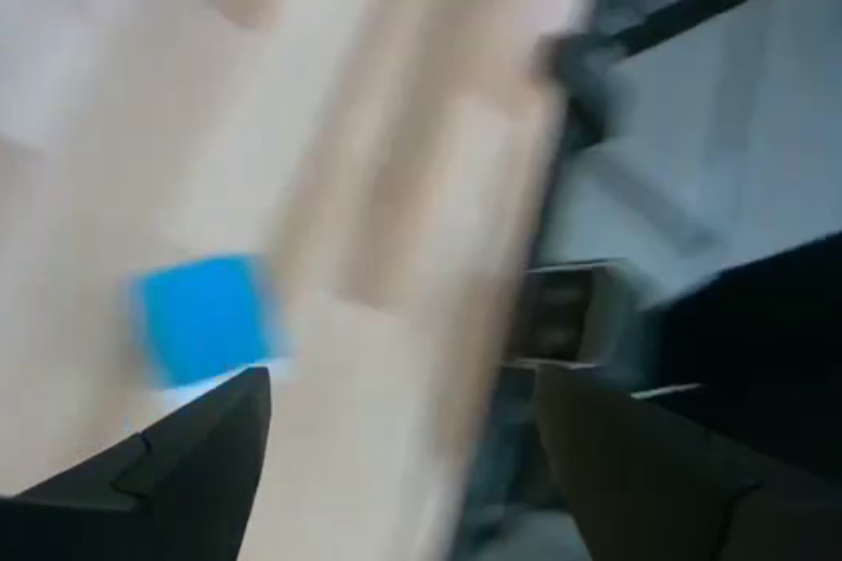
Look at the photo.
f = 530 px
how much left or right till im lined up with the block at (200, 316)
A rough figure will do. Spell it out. five centimetres to the left
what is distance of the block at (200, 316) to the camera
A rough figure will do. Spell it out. fifteen centimetres
